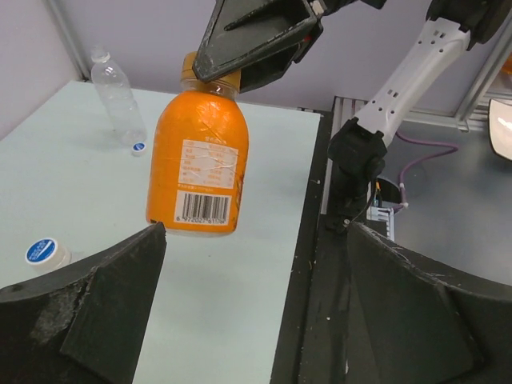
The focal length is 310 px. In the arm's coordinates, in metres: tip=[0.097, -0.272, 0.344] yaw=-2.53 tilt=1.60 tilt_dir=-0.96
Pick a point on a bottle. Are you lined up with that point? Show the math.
Bottle: at (202, 136)
Spot straight below the gripper: (261, 378)
Error right in the image: about -0.032 m
Error up in the image: about 0.061 m
Image right, in the arm's axes = (cos(yaw), sin(yaw)) = (cos(-2.53), sin(-2.53)) = (-0.819, -0.574)
Image up, in the arm's axes = (-sin(yaw), cos(yaw)) = (0.574, -0.819)
Move = error right * image right + error up * image up = -0.032 * (-0.819, -0.574) + 0.061 * (0.574, -0.819) = (0.061, -0.032) m
Goal = tip + move = (0.097, -0.272) + (0.061, -0.032) = (0.158, -0.304) m
Distance to move = sqrt(0.061^2 + (-0.032)^2) = 0.069 m
Lined up (within 0.02 m)? 0.069 >= 0.02, so no
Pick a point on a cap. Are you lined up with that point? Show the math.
Cap: at (46, 255)
Spot straight below the gripper: (261, 378)
Error right in the image: about -0.193 m
Error up in the image: about 0.059 m
Image right, in the arm's axes = (cos(yaw), sin(yaw)) = (cos(-2.53), sin(-2.53)) = (-0.819, -0.574)
Image up, in the arm's axes = (-sin(yaw), cos(yaw)) = (0.574, -0.819)
Move = error right * image right + error up * image up = -0.193 * (-0.819, -0.574) + 0.059 * (0.574, -0.819) = (0.192, 0.062) m
Goal = tip + move = (0.097, -0.272) + (0.192, 0.062) = (0.289, -0.210) m
Distance to move = sqrt(0.192^2 + 0.062^2) = 0.202 m
Lined up (within 0.02 m)? 0.202 >= 0.02, so no
